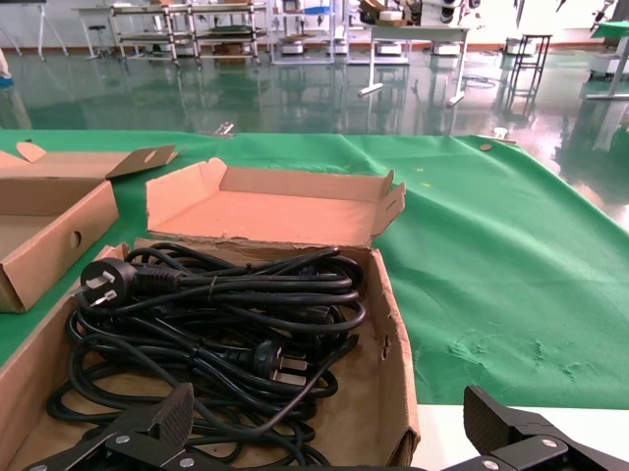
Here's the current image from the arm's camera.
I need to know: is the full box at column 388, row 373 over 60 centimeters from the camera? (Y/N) N
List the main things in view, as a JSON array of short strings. ["open cardboard boxes", "power cables", "plugs", "table cover", "gripper fingers", "workbenches", "stool", "shiny floor"]
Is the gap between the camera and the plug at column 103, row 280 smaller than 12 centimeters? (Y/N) N
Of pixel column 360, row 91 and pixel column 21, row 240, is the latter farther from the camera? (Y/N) N
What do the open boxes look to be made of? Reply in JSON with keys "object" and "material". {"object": "open boxes", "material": "cardboard"}
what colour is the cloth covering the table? green
